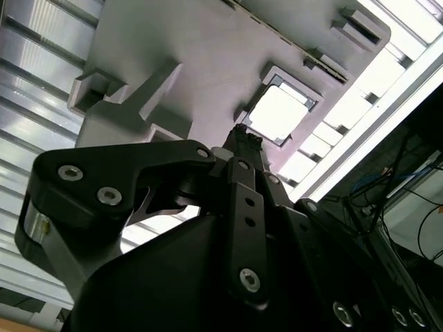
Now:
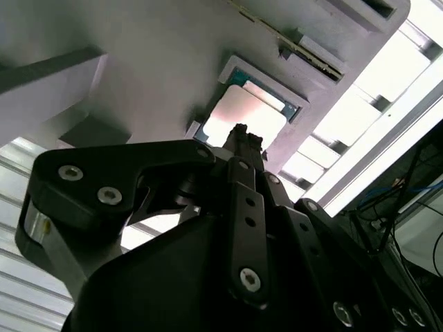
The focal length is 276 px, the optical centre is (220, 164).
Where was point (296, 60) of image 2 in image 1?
[317, 69]
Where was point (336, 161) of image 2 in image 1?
[340, 140]
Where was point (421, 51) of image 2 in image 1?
[399, 62]
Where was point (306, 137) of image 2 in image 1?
[319, 123]
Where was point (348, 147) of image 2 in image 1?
[348, 130]
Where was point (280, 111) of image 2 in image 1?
[304, 104]
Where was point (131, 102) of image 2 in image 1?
[195, 98]
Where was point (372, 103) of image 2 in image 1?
[365, 98]
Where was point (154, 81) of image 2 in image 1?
[214, 82]
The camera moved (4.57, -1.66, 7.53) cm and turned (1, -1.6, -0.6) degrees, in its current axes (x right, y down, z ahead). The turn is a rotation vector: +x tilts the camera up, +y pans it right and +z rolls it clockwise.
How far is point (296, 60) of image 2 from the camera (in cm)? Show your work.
Same point in image 1: (317, 69)
Lens distortion: small
Corrected for the turn = (317, 69) rotated by (-1, 1.6, 0.6) degrees = (326, 74)
Shift in x = 326 − 296 = 30 px
Pixels from centre = 326 − 220 = 106 px
Depth = (focal length × move right − pixels from centre × move ahead) ÷ shift = (276 × 4.57 − 106 × 7.53) ÷ 30 = (1261.32 − 798.18) ÷ 30 = 463.14 ÷ 30 = 15.4 cm
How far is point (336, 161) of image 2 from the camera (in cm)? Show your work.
Same point in image 1: (340, 140)
Lens distortion: small
Corrected for the turn = (340, 140) rotated by (-1, 1.6, 0.6) degrees = (349, 146)
Shift in y = 146 − 161 = -15 px
Pixels from centre = 146 − 164 = -18 px
Depth = (focal length × move down − pixels from centre × move ahead) ÷ shift = (276 × (-1.66) − (-18) × 7.53) ÷ (-15) = (-458.16 − (-135.54)) ÷ (-15) = -322.62 ÷ (-15) = 21.5 cm
